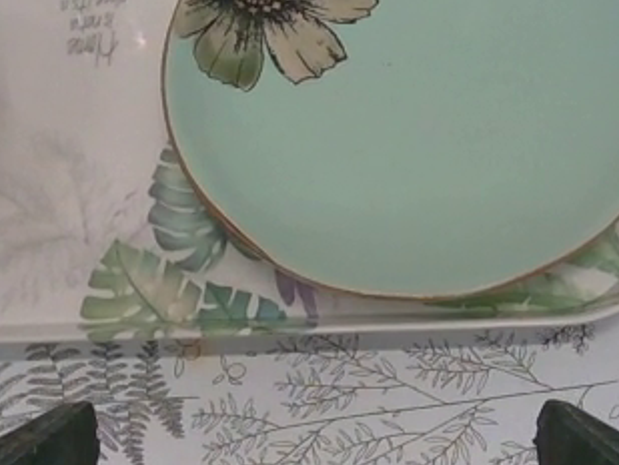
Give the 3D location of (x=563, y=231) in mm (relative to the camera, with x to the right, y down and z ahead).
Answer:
(92, 0, 285)

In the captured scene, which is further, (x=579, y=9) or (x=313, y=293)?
(x=579, y=9)

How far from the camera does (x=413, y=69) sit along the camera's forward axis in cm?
32.9

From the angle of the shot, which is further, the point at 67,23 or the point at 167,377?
the point at 67,23

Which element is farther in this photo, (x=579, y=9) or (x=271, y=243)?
(x=579, y=9)

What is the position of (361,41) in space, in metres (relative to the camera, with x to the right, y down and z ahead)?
(0.022, -0.079, 0.337)

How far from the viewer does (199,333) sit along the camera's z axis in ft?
0.991

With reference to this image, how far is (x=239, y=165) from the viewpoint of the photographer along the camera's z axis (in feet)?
1.023

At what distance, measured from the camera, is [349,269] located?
0.285m

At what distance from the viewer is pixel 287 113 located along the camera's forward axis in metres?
0.325

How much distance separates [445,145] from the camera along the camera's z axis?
31.3cm

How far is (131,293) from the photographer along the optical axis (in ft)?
1.018

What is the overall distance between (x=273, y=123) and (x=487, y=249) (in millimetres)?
100

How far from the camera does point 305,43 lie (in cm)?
33.8

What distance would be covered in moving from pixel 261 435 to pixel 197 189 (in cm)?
9.5

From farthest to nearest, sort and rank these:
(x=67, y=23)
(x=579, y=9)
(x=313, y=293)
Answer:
(x=67, y=23)
(x=579, y=9)
(x=313, y=293)

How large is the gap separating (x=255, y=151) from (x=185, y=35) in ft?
0.187

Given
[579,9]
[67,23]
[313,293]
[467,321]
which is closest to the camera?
[467,321]

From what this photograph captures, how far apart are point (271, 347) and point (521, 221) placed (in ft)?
0.346

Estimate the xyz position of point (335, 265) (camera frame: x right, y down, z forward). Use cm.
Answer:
(0.9, 1.2, 28.7)

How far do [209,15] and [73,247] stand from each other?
11.1 cm

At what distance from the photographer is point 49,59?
0.358 m

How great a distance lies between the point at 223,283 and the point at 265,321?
0.023 metres
